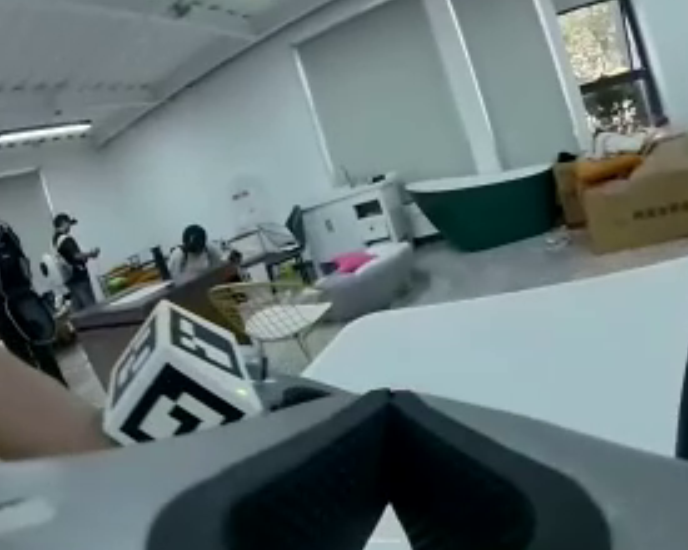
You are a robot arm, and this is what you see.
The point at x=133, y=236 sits 557.3 cm from the camera.
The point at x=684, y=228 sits 168.7 cm from the camera.
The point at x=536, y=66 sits 271.7 cm from the camera.
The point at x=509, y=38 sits 272.3 cm from the camera.
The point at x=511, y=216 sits 271.0 cm from the camera.
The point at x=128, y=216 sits 549.5 cm from the camera.
